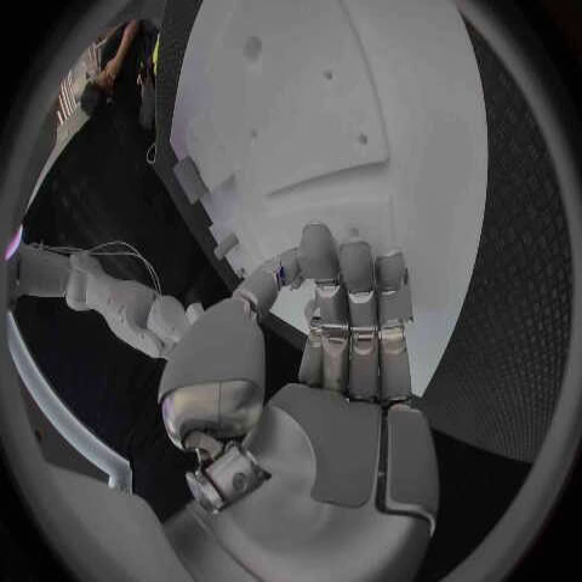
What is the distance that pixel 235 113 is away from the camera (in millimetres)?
105

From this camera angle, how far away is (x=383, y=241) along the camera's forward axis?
0.094m

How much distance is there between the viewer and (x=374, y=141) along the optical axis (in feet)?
0.209

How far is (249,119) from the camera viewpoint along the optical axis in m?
0.102

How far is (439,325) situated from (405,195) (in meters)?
0.091

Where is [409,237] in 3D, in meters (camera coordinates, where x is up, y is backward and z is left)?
(0.027, -0.086, -0.072)

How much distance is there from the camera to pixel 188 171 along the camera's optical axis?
0.199 metres

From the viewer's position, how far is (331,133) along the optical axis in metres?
0.075

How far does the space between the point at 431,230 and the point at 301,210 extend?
9.3 centimetres

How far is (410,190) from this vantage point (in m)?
0.071

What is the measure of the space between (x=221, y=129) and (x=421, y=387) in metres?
0.333

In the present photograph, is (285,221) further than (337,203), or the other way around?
(285,221)

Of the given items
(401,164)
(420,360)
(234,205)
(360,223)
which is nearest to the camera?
(401,164)

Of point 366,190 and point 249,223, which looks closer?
point 366,190

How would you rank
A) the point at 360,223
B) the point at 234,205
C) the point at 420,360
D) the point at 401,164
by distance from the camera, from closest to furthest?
the point at 401,164, the point at 360,223, the point at 420,360, the point at 234,205

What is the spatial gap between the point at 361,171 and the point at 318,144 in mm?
29

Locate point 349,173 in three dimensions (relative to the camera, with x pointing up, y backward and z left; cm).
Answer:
(5.9, -9.1, -3.5)

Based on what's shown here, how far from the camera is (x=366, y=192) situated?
90 mm

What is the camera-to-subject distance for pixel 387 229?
88 millimetres

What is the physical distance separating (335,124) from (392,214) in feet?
0.174

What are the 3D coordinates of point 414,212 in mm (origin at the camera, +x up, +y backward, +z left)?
(36, -76, -69)

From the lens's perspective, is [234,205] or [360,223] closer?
[360,223]

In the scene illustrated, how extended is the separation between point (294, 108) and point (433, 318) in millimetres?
157
